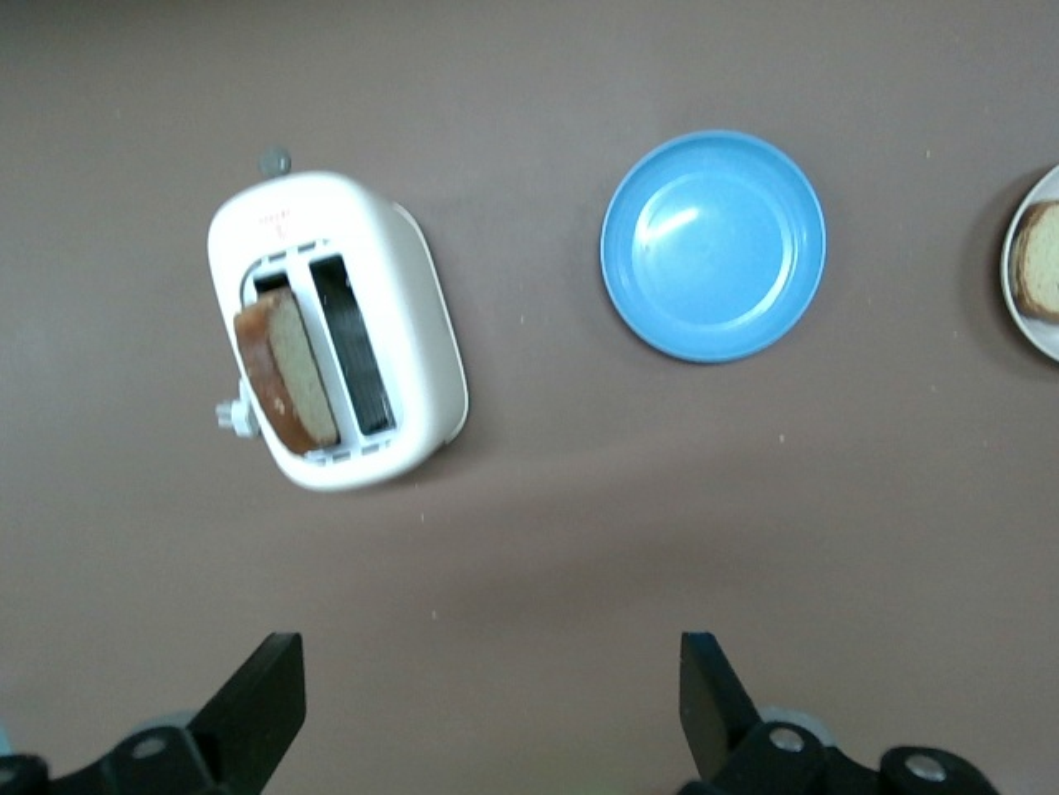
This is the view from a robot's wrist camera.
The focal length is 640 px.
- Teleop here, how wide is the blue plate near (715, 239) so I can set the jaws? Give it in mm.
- 197 mm.
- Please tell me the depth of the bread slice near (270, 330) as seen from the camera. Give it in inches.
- 15.4 in.
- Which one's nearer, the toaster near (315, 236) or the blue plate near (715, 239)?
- The toaster.
